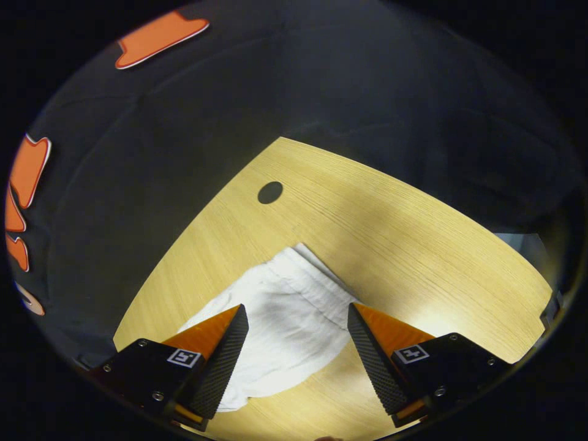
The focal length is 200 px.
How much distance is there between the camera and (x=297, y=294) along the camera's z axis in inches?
9.20

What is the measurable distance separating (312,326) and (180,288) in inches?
12.06

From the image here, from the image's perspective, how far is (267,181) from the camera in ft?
1.330

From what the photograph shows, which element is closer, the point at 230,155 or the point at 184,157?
the point at 184,157

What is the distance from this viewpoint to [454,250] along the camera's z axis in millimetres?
183

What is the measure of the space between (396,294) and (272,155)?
42.3 cm

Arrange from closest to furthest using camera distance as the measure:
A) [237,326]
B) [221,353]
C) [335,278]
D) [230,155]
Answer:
[221,353] → [237,326] → [335,278] → [230,155]

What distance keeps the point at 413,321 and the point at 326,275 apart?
130mm

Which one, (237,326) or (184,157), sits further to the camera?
(184,157)

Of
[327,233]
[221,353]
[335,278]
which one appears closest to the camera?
[221,353]

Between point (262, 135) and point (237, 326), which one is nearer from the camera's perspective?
point (237, 326)

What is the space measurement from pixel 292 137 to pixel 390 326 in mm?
531

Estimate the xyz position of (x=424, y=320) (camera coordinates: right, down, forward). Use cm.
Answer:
(14.9, 12.7, 15.9)

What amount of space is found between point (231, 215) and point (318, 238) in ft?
0.685

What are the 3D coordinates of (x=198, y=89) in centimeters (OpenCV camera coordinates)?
(-17.6, -28.0, 25.5)

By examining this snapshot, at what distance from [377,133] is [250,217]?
44.7cm

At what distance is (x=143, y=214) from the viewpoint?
0.345 meters

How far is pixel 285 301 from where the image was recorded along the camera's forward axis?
9.24 inches

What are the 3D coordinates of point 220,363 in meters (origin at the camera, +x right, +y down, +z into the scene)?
(-0.038, 0.083, 0.070)

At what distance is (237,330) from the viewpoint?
4.33 inches

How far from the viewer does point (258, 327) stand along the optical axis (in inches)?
8.89

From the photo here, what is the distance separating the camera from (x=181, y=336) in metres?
0.081

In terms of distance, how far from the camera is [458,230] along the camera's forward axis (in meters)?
0.193
